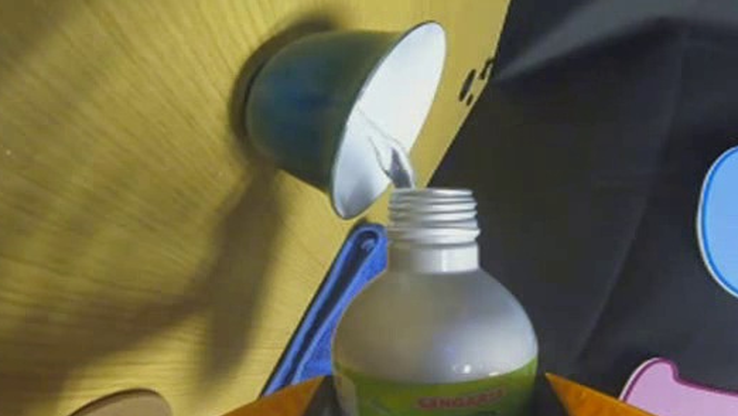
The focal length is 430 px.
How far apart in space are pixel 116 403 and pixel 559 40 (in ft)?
2.344

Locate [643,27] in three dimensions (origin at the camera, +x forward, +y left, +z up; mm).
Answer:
(493, -403, 331)

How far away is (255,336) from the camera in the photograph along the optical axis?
249 mm

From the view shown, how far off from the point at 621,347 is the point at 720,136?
383 millimetres

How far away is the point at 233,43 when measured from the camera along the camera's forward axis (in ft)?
0.410

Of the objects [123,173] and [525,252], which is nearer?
[123,173]

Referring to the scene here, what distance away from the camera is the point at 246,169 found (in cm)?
17.3

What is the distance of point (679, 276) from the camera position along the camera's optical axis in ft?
1.275

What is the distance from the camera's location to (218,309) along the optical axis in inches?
7.69

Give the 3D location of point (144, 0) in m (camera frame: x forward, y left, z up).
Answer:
(0.082, 0.060, 0.060)

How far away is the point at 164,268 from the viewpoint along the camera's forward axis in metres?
0.146

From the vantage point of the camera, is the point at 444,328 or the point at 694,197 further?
the point at 694,197

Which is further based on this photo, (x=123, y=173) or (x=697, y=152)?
(x=697, y=152)

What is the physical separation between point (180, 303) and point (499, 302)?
0.419 feet

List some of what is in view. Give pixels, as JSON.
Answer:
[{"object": "water bottle", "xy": [434, 375]}, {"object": "open teacup", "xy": [348, 111]}]

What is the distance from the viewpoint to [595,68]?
549 millimetres

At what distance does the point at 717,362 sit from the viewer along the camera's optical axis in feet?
1.070

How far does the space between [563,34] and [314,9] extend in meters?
0.572
